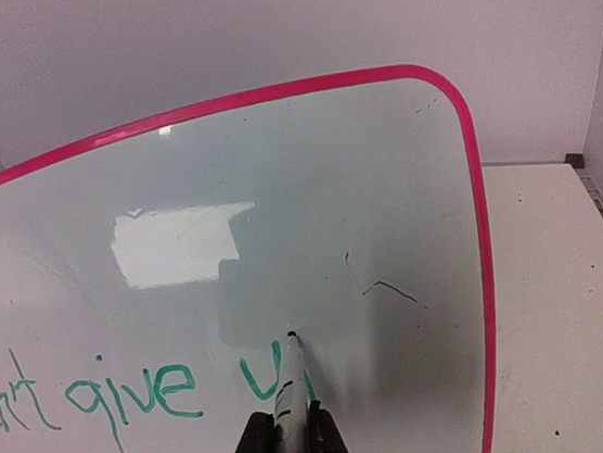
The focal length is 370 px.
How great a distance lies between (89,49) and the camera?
473 millimetres

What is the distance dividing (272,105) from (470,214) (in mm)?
84

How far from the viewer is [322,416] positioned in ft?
0.27

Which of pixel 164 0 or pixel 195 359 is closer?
pixel 195 359

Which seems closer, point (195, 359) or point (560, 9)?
point (195, 359)

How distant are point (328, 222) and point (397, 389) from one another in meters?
0.07

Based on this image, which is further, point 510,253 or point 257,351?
point 510,253

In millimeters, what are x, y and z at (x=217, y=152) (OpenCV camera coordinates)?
(-29, -26, 128)

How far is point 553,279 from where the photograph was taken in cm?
32.4

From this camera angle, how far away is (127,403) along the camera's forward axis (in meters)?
0.14

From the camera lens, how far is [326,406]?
0.466 feet

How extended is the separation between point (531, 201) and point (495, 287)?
0.482 feet

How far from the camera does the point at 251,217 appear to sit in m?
0.13

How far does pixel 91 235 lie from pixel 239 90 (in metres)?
0.42

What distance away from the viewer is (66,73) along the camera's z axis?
0.51m

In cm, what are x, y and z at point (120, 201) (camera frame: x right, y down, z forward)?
(-6.8, -1.0, 12.9)

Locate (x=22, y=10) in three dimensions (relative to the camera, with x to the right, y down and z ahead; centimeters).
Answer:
(-44.8, -35.9, 42.2)

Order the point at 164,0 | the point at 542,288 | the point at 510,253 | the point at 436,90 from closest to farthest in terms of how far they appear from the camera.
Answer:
1. the point at 436,90
2. the point at 542,288
3. the point at 510,253
4. the point at 164,0

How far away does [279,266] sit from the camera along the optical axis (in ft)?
0.44

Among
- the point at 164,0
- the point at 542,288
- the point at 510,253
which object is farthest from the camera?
the point at 164,0

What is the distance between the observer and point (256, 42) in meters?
0.45

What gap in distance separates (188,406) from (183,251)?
0.221 feet
